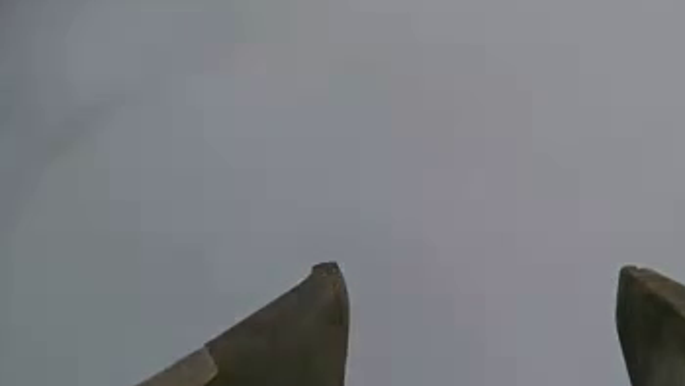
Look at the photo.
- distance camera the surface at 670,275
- 22.3 centimetres.
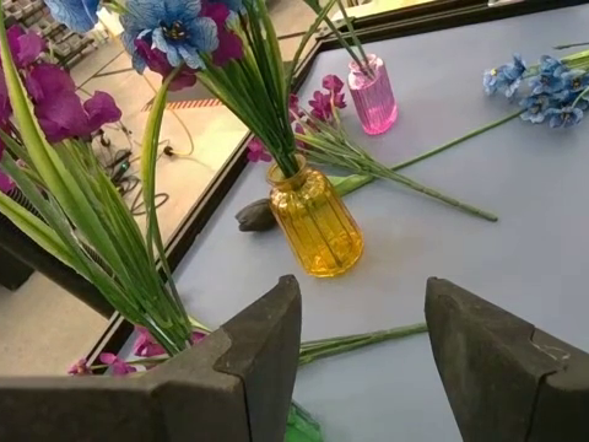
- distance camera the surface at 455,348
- 8.3 centimetres.
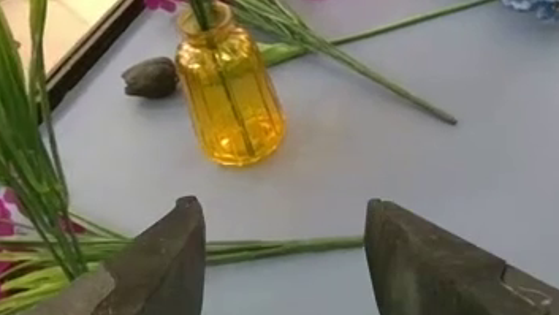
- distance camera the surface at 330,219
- 33.2 centimetres.
